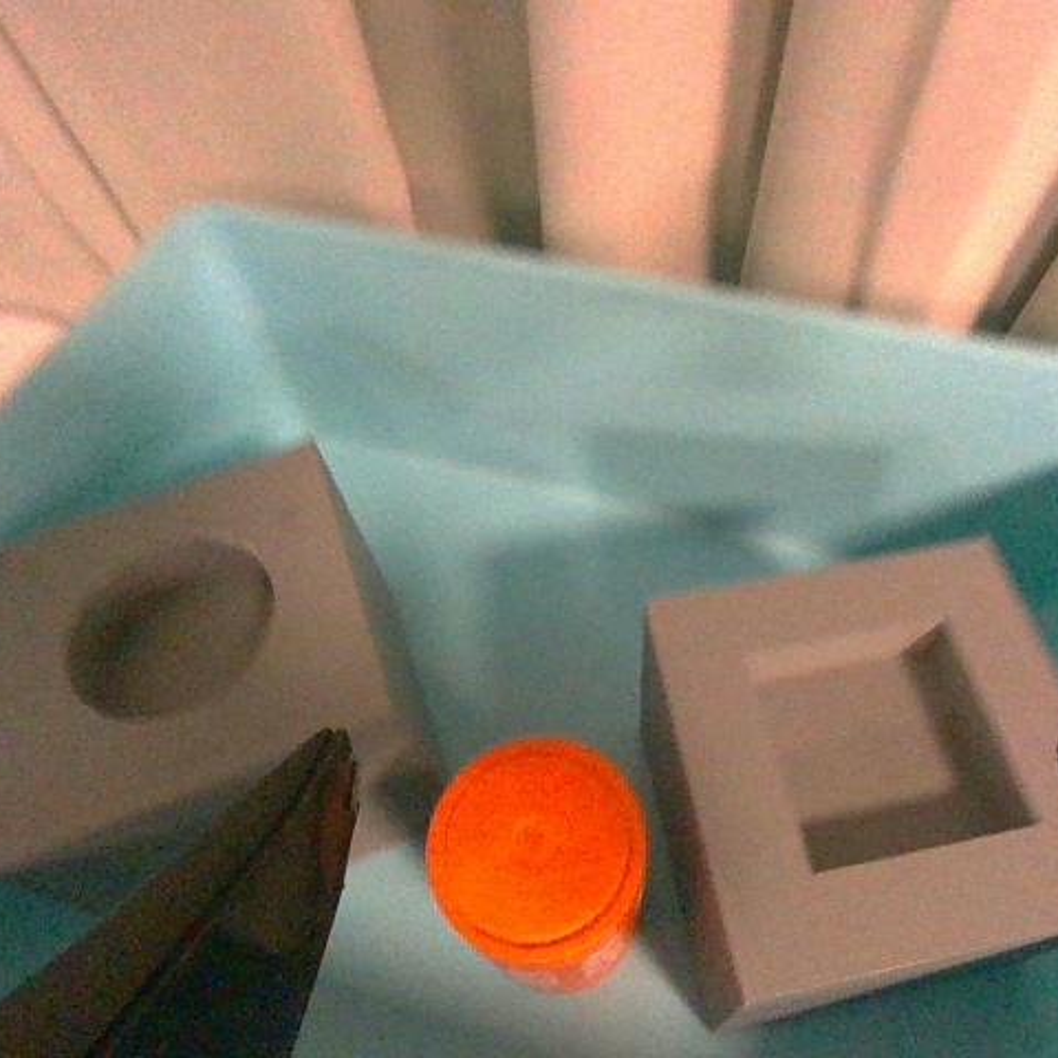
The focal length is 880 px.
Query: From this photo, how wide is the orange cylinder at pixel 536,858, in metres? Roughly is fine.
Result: Approx. 0.05 m
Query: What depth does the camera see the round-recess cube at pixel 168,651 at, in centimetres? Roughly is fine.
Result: Approx. 22 cm
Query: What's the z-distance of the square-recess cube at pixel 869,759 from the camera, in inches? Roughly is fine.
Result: Approx. 8 in
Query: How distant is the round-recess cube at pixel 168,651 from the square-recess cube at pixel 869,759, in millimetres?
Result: Approx. 172 mm
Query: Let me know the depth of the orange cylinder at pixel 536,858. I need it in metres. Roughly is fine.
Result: Approx. 0.18 m
